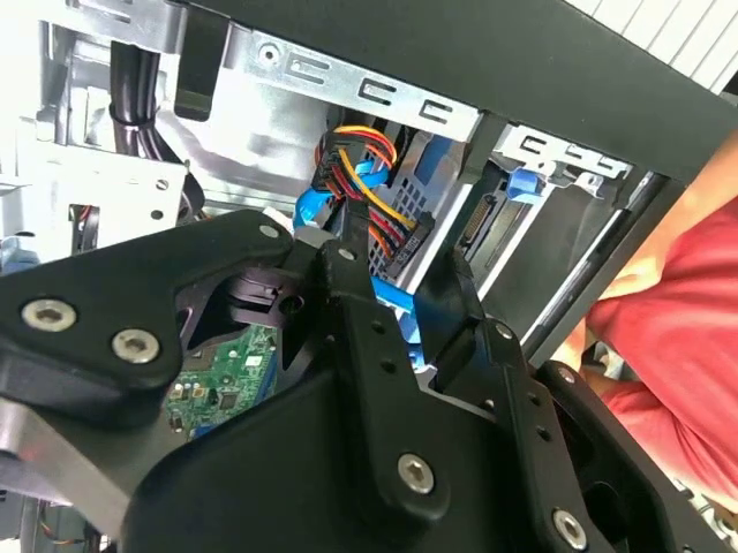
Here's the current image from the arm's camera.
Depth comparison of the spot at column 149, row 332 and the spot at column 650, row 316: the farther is the spot at column 650, row 316.
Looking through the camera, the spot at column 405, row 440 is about 7cm away.
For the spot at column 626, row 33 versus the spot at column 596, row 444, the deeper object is the spot at column 626, row 33.
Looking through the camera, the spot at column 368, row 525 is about 6cm away.
